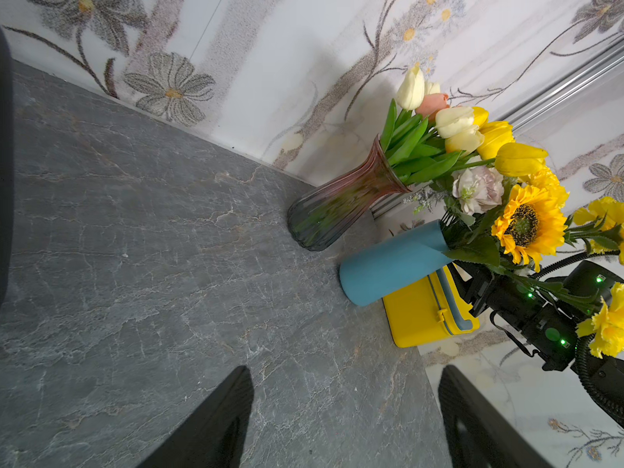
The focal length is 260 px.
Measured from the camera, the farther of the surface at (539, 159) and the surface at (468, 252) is the surface at (468, 252).
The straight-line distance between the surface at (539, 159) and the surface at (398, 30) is 11.0 inches.
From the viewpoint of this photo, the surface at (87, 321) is 9.7 inches away.
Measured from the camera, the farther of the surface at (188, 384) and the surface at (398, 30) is the surface at (398, 30).
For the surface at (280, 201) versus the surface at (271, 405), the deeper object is the surface at (280, 201).
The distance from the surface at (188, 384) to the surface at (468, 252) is 14.3 inches.
